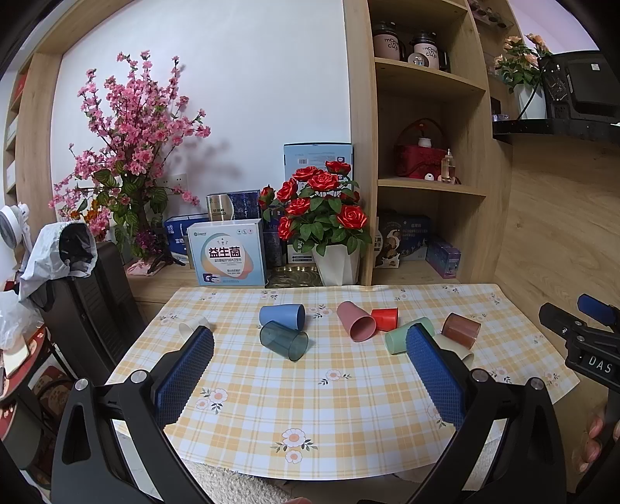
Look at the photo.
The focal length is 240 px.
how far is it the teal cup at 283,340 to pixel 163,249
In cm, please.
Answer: 88.9
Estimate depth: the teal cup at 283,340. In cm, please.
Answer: 48.4
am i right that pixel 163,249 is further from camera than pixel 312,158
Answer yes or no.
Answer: Yes
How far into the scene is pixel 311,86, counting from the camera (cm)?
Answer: 83.7
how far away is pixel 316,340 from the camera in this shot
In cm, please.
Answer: 56.5
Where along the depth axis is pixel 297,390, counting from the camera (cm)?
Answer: 42.1
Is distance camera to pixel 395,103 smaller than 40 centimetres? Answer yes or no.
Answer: No
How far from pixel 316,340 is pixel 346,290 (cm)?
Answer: 24.4
